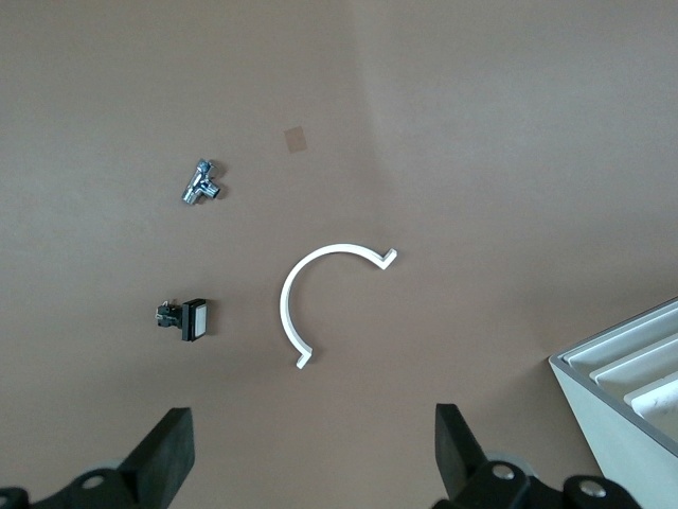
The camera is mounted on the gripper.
The Euclidean distance from the gripper fingertips to the curved white strip at <382, 262> is 370 millimetres.
